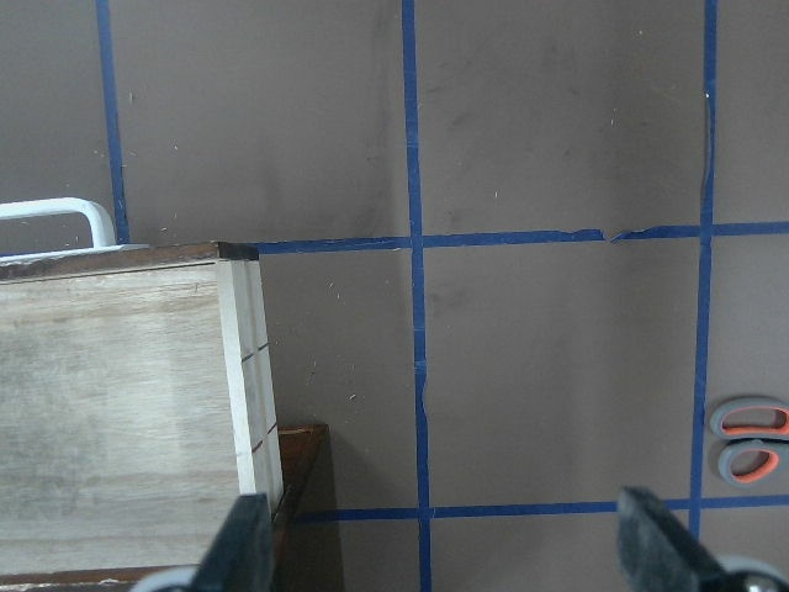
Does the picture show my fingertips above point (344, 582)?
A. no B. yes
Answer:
B
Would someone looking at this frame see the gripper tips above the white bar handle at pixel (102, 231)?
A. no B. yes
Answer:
A
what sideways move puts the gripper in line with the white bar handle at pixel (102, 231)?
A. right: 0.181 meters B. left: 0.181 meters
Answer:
B
